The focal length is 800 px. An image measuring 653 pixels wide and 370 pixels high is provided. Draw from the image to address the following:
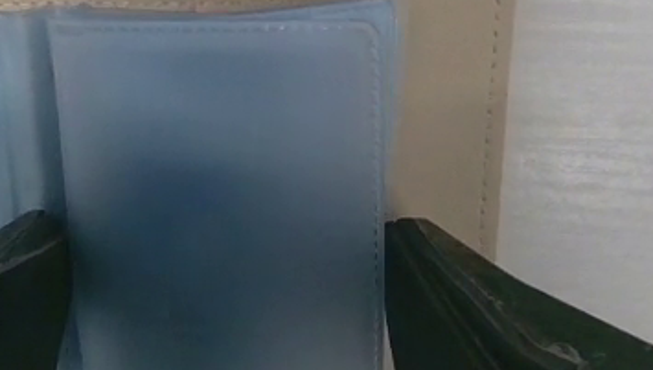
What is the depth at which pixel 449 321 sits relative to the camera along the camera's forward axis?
10.8 centimetres

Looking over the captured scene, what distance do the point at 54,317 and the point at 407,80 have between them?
78mm

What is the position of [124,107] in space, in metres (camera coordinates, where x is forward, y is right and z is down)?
(0.126, -0.033, -0.013)

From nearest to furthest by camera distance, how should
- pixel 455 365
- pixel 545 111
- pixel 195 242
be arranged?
pixel 455 365, pixel 195 242, pixel 545 111

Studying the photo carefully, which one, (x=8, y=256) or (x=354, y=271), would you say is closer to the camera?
(x=8, y=256)

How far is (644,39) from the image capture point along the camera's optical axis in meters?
0.160

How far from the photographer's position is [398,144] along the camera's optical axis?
0.158m

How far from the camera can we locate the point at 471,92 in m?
0.157

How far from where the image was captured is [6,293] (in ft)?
0.348

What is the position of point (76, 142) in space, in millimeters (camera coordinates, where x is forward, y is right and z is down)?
(128, -42, -7)

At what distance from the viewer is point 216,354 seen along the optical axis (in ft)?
0.466

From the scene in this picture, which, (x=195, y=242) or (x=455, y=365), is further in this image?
(x=195, y=242)

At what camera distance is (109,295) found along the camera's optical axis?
0.451ft

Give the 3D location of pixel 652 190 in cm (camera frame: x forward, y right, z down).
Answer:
(17.2, 6.6, 0.1)

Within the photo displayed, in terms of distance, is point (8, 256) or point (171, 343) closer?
point (8, 256)

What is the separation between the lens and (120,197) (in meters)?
0.131

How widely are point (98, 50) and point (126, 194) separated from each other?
0.024m

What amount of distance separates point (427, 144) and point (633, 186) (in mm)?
45

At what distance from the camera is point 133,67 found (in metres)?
0.124

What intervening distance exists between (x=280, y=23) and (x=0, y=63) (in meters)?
0.048

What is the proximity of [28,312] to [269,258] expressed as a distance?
0.041 metres

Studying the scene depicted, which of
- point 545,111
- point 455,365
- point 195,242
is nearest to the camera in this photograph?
point 455,365

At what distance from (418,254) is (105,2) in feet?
0.228
